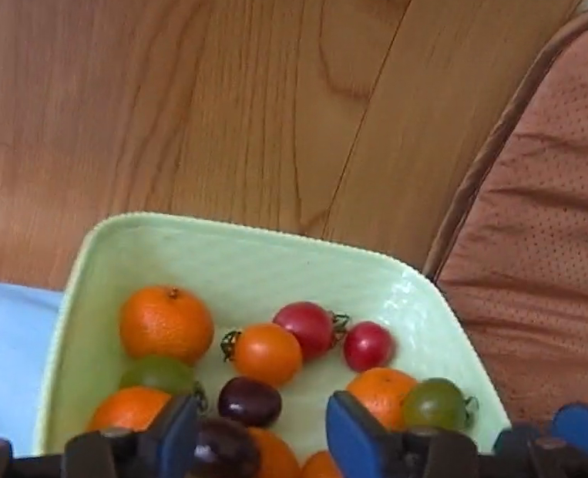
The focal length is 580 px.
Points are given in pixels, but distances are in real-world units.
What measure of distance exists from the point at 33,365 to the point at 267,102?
0.544 ft

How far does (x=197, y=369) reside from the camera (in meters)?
0.248

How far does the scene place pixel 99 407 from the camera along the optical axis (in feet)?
0.604

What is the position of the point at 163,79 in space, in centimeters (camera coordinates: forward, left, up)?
(26.4, 6.2, 7.7)

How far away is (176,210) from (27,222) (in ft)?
0.269

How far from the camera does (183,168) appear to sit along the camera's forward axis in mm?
297

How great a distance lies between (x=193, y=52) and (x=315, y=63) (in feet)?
0.191

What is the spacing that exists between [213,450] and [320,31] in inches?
7.43

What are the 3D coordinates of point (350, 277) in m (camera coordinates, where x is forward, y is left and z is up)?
(0.286, -0.028, -0.019)

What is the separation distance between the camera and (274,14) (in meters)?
0.248

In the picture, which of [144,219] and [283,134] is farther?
[283,134]

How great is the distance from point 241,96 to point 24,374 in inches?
6.48

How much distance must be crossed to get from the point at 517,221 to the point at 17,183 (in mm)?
282

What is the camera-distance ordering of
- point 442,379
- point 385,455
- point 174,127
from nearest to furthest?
1. point 385,455
2. point 442,379
3. point 174,127

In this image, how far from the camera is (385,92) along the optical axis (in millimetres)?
285

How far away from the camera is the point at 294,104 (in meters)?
0.283

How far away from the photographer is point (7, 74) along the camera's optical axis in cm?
24.6

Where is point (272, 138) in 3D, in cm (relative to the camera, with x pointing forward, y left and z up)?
(29.4, 1.1, 5.2)

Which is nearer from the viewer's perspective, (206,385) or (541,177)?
(206,385)

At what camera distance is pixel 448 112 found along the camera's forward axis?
0.295m

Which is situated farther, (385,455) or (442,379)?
(442,379)

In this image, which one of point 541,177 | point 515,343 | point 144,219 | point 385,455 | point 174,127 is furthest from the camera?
point 515,343

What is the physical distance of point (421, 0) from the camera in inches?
9.82
